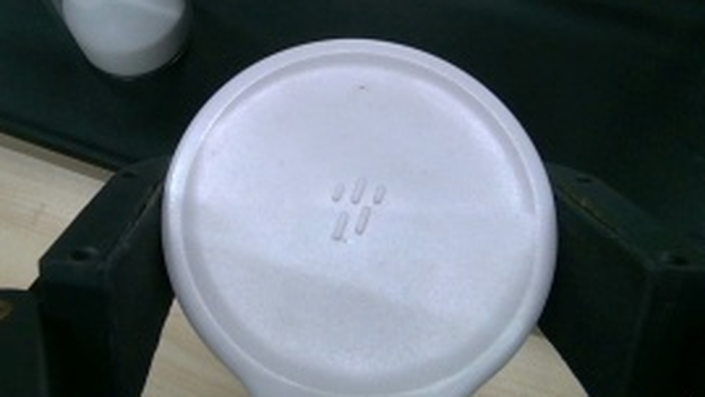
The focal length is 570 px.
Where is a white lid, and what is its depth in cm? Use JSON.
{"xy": [361, 223], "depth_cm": 7.7}
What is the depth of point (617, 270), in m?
0.071
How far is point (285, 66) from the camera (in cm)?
8.6
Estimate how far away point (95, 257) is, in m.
0.067
